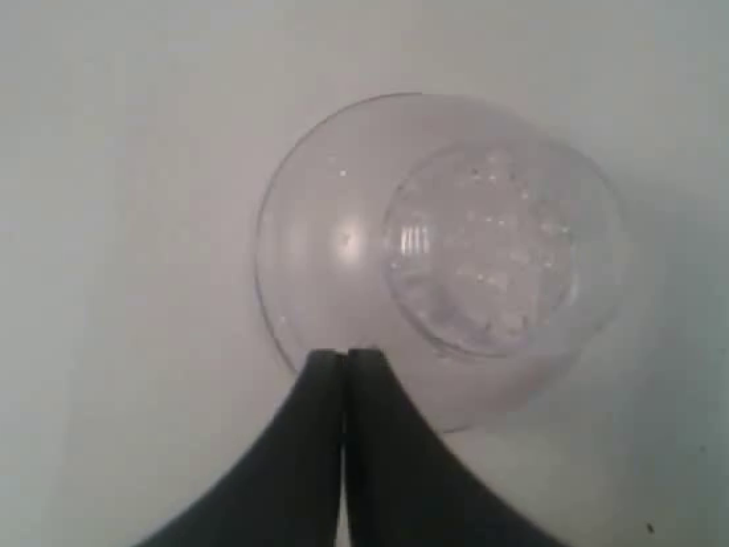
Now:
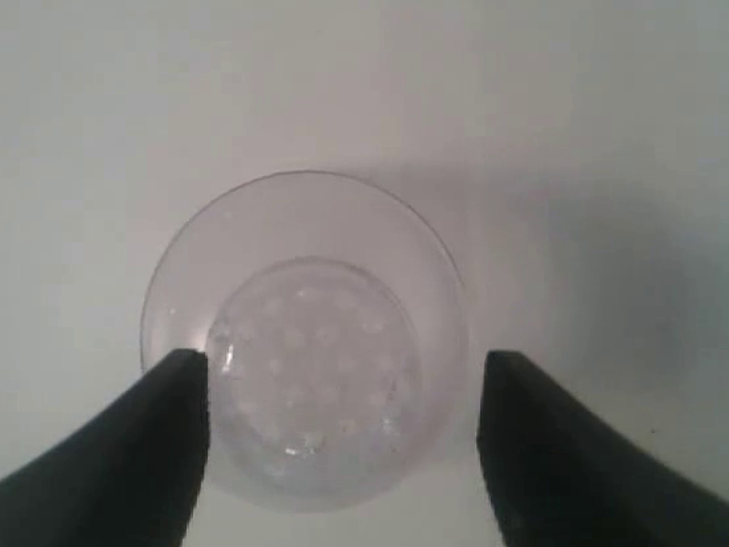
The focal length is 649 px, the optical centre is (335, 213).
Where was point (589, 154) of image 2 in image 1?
[671, 167]
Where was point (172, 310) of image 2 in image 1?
[253, 212]
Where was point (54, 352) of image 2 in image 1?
[119, 224]
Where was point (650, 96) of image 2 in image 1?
[728, 130]
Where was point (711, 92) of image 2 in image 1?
out of view
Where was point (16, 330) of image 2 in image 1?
[83, 189]
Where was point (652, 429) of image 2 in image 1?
[689, 445]
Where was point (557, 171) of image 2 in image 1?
[641, 175]
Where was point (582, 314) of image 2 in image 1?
[644, 316]
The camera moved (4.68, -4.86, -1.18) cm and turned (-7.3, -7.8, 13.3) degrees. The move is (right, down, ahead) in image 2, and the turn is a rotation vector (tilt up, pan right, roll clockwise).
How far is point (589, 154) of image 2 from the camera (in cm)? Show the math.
In image 1: (671, 167)
Lens distortion: small
Without the rotation = (671, 167) rotated by (7.3, 7.8, -13.3) degrees = (770, -21)
Shift in x = 770 − 589 = 181 px
Pixels from centre = 770 − 335 = 435 px
Depth = (focal length × move right − pixels from centre × move ahead) / shift = (649 × 4.68 − 435 × (-1.18)) / 181 = (3037.32 − (-513.3)) / 181 = 3550.62 / 181 = 19.6 cm
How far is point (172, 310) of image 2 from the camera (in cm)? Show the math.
In image 1: (253, 212)
Lens distortion: small
Without the rotation = (253, 212) rotated by (7.3, 7.8, -13.3) degrees = (333, 139)
Shift in y = 139 − 310 = -171 px
Pixels from centre = 139 − 213 = -74 px
Depth = (focal length × move down − pixels from centre × move ahead) / shift = (649 × (-4.86) − (-74) × (-1.18)) / (-171) = (-3154.14 − 87.32) / (-171) = -3241.46 / (-171) = 19.0 cm
